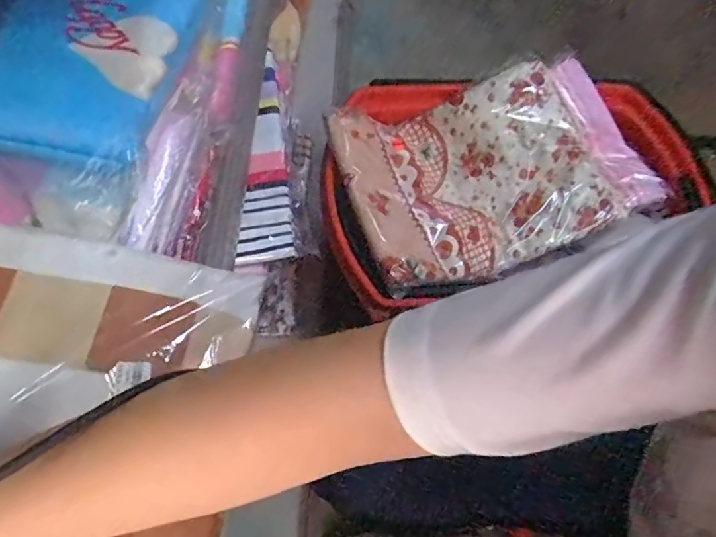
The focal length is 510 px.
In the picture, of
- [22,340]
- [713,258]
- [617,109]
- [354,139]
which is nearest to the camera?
[713,258]

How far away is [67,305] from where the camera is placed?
0.31 metres

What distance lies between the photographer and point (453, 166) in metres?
0.74

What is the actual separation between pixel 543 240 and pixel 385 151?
9.73 inches

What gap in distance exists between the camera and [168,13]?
0.55 meters

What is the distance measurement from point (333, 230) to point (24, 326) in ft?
1.24

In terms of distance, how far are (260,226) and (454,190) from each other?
279 mm

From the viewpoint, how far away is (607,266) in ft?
0.67

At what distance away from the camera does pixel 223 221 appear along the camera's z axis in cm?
54.1

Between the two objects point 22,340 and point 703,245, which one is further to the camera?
point 22,340

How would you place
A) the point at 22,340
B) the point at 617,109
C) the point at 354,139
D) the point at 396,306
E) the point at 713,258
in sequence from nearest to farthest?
the point at 713,258 → the point at 22,340 → the point at 396,306 → the point at 354,139 → the point at 617,109

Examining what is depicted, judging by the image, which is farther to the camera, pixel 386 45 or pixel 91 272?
pixel 386 45

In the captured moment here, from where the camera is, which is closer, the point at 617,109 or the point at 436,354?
the point at 436,354

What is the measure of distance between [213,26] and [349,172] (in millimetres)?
222

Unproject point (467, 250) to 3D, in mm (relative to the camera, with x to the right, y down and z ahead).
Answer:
(143, -24, 665)

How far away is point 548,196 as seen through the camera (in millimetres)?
710

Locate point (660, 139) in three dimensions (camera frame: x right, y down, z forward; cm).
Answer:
(43.3, -18.5, 73.2)

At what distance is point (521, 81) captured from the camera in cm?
70.1

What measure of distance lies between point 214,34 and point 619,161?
0.57 meters

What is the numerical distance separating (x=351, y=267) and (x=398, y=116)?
267 mm

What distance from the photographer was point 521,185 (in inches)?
28.17

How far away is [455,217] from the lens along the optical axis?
2.240ft

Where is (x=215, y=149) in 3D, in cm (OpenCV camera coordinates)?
(-14.2, -11.8, 50.8)
